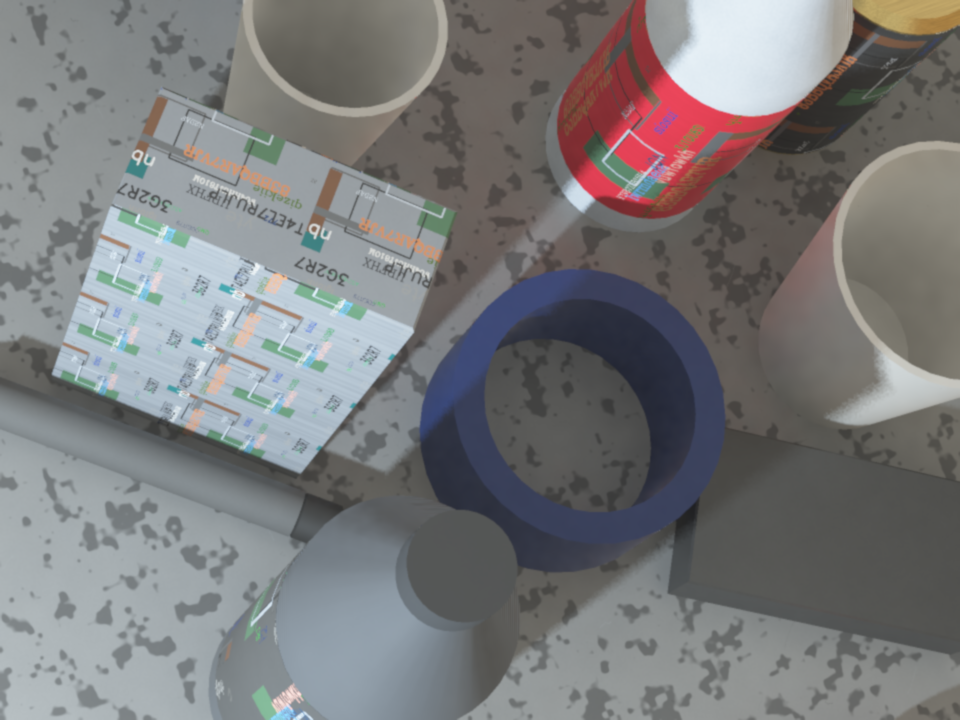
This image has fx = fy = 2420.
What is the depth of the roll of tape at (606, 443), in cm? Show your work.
True size ≈ 9.7 cm
Edge pixels: (466, 331), (687, 509)
Size in pixels = √((687 - 466)² + (509 - 331)²) = 284 px
Depth = focal length · true size / size in pixels = 2420 · 9.7 / 284 = 82.7 cm
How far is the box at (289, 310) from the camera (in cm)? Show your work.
True size ≈ 9.1 cm
Edge pixels: (102, 231), (394, 355)
Size in pixels = √((394 - 102)² + (355 - 231)²) = 317 px
Depth = focal length · true size / size in pixels = 2420 · 9.1 / 317 = 69.5 cm
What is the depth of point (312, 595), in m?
0.676
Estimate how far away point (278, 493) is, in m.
0.826
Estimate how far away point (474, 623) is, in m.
0.634
